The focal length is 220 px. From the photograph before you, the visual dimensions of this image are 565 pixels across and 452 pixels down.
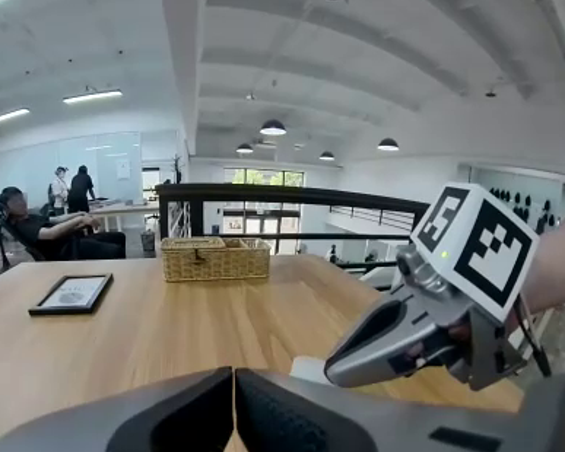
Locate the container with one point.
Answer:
(308, 368)

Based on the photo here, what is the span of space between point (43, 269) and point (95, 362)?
0.619 metres

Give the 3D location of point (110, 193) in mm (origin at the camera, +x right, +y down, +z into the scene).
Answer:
(-4190, -962, 4433)

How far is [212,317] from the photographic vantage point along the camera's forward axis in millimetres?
409

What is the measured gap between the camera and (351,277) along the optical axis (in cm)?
74.9

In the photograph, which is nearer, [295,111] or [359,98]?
[359,98]

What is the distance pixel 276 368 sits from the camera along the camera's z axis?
296 mm

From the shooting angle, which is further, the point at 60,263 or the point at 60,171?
the point at 60,171

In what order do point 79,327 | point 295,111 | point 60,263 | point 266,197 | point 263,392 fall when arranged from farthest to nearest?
1. point 295,111
2. point 266,197
3. point 60,263
4. point 79,327
5. point 263,392

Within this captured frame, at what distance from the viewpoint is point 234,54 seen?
3.987 meters

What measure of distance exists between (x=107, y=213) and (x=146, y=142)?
352.8 centimetres

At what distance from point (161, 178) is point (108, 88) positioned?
2.660 m

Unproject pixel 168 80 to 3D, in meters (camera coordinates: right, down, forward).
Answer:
(-2.416, -3.467, 4.251)

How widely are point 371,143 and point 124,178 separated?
7498 millimetres

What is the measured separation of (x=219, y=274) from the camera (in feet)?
1.957

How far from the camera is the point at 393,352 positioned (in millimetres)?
151

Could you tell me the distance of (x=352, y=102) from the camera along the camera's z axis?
590.7 cm

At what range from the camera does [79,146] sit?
154.13 inches
